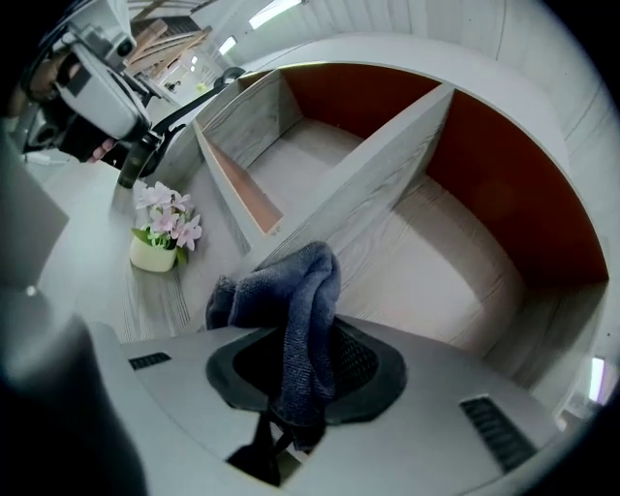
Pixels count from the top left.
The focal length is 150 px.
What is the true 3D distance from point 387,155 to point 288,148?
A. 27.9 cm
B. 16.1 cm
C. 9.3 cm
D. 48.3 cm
A

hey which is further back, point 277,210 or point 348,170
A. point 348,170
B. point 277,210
B

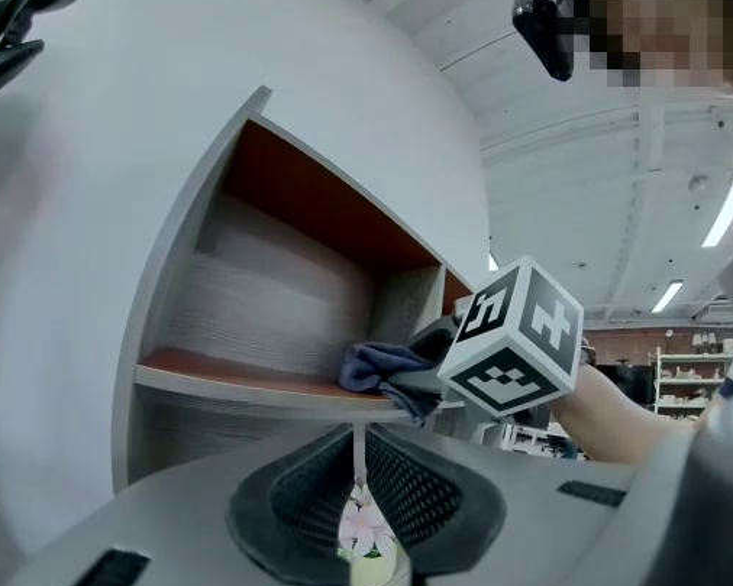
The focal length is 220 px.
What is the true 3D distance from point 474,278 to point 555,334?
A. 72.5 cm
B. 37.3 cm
A

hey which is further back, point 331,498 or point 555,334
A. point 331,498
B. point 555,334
B

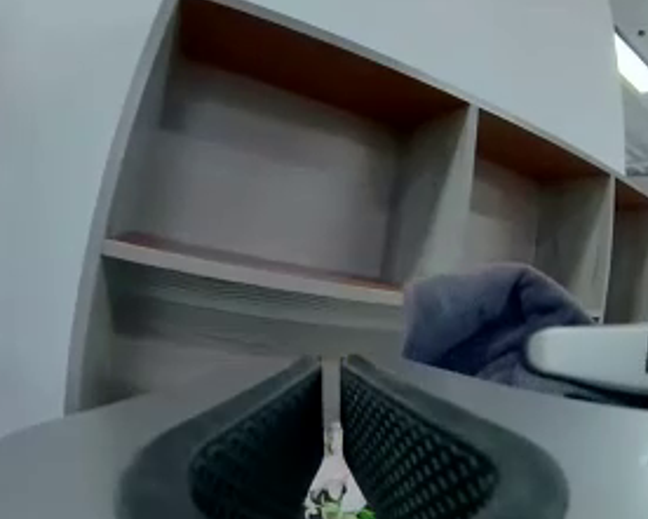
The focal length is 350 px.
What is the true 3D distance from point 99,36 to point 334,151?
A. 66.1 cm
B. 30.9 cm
B

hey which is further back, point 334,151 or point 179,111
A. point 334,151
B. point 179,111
A

